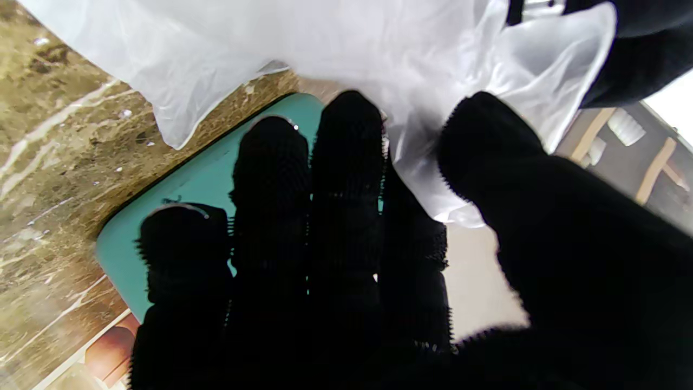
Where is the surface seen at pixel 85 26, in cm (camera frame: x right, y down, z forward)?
(-8.9, -6.0, 10.4)

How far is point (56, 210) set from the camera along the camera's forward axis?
0.534ft

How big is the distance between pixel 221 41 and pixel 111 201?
0.13 m

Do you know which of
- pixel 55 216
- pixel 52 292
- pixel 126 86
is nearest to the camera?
pixel 126 86

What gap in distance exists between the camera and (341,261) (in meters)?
0.09

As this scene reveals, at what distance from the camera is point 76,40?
105 millimetres

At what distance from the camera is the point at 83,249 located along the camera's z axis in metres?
0.22

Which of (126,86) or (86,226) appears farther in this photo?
(86,226)

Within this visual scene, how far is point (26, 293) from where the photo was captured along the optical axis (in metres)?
0.20

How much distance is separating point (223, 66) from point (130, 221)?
0.13 metres

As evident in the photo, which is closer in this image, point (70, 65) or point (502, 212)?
point (502, 212)

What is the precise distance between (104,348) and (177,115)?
503 millimetres

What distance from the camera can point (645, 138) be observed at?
837 millimetres

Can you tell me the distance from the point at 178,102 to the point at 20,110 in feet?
0.21

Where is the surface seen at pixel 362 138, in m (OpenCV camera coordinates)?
(0.007, -0.016, 0.086)

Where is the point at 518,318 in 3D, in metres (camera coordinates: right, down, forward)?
(0.380, 0.261, 0.613)

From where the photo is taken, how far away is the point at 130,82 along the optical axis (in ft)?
0.45

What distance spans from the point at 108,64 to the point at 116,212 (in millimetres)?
129

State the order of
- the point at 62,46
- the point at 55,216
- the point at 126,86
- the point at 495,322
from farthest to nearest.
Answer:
the point at 495,322 → the point at 55,216 → the point at 126,86 → the point at 62,46

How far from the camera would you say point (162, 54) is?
13.6 centimetres

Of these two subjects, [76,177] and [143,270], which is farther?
[143,270]

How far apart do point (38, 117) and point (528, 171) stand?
0.17 m

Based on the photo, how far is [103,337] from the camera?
0.47 m
